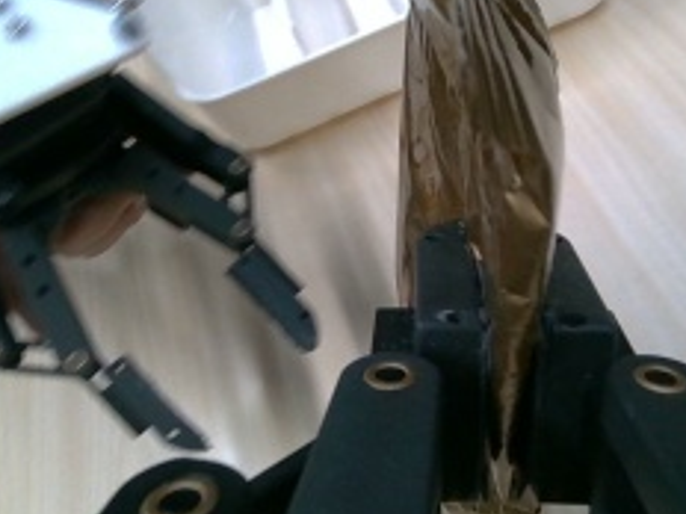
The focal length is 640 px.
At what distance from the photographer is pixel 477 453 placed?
0.081 meters

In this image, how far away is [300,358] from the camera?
0.279 metres

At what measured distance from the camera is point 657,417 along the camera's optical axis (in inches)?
2.42

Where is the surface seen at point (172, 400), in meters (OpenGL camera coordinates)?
(-0.072, -0.062, -0.292)

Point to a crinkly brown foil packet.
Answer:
(477,137)

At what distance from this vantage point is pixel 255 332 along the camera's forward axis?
29.4cm

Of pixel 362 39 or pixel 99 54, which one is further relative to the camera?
pixel 362 39

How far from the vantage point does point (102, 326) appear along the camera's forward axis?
328 mm

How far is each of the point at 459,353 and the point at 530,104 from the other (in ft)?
0.100

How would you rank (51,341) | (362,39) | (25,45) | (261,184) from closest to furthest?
(25,45) < (51,341) < (362,39) < (261,184)

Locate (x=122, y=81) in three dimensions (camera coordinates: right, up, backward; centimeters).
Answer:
(-7.3, 5.9, -22.3)

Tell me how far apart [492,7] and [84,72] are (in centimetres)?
13.1

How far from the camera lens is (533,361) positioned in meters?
0.078

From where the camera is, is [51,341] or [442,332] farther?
[51,341]

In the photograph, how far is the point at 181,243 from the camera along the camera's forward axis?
33.6cm

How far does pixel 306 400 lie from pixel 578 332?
0.671ft

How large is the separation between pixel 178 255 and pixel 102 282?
0.043 metres

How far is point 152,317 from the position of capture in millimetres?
319
